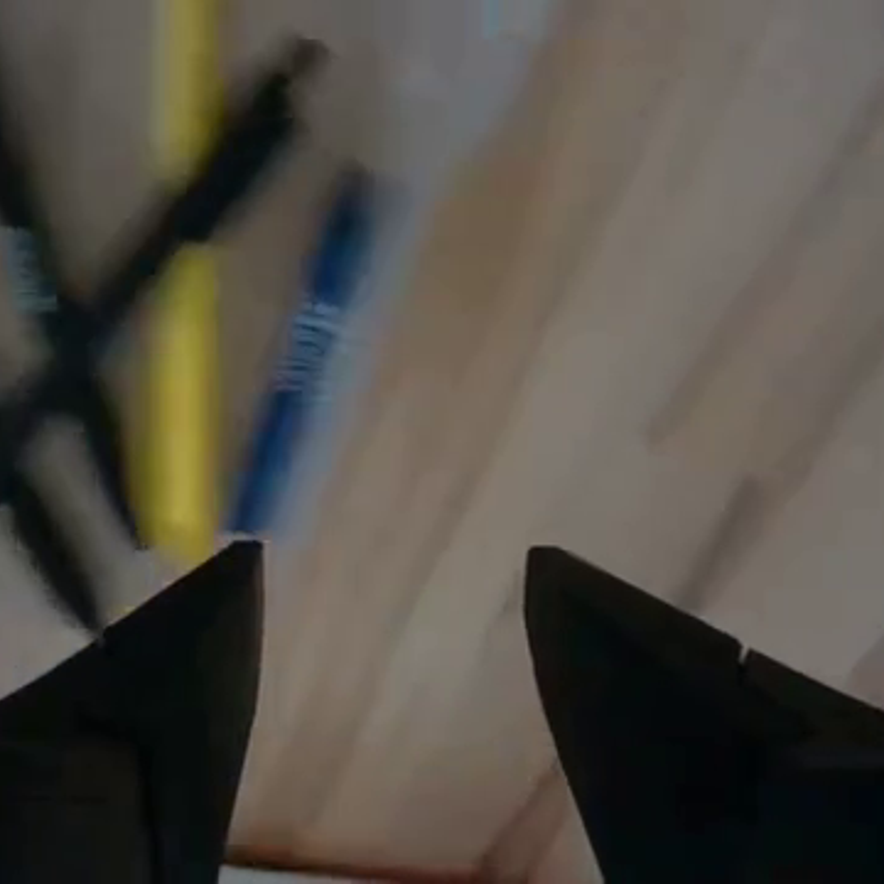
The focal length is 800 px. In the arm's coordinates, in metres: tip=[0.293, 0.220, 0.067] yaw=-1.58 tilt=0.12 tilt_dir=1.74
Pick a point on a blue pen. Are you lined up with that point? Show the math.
Blue pen: at (335, 268)
Where the gripper would land: (423, 409)
Error right in the image ≈ -0.018 m
Error up in the image ≈ 0.033 m
Image right, in the arm's axes = (cos(yaw), sin(yaw)) = (cos(-1.58), sin(-1.58)) = (-0.009, -1.000)
Image up, in the arm's axes = (-sin(yaw), cos(yaw)) = (1.000, -0.009)
Move = error right × image right + error up × image up = -0.018 × (-0.009, -1.000) + 0.033 × (1.000, -0.009) = (0.033, 0.018) m
New position = tip + move = (0.293, 0.220) + (0.033, 0.018) = (0.326, 0.238) m
Distance to move = √(0.033² + 0.018²) = 0.038 m
Lined up (within 0.02 m)? 0.038 ≥ 0.02, so no
